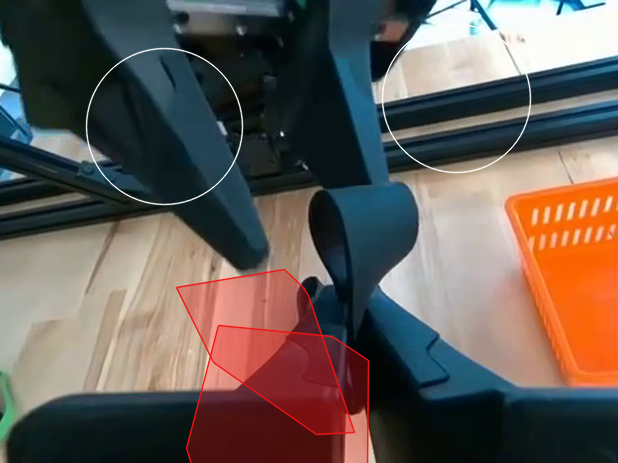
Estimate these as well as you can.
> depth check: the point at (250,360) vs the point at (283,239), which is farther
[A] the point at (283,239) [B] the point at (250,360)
[A]
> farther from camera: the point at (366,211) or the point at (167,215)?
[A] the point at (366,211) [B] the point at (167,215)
[B]
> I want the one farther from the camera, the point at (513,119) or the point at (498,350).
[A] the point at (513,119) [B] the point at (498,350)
[A]
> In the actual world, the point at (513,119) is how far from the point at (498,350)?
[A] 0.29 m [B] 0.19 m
[B]
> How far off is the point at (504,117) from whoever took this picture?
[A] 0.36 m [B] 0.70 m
[A]
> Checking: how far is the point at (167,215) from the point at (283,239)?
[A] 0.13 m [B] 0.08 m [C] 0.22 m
[A]
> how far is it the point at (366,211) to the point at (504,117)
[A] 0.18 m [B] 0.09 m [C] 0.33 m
[C]
